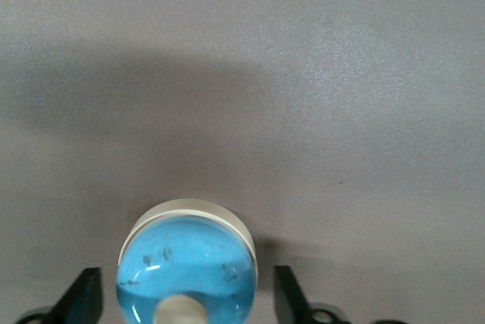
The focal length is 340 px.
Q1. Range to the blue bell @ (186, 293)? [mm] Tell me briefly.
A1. Approximately 123 mm.

